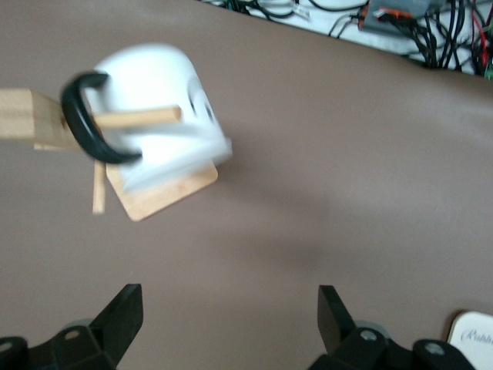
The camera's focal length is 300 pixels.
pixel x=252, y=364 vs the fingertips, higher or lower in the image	lower
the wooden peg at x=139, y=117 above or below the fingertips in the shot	above
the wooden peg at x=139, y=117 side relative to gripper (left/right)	left
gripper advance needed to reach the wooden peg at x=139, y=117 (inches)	0.8
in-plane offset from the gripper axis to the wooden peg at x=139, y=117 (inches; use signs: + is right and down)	[-2.1, -4.0]
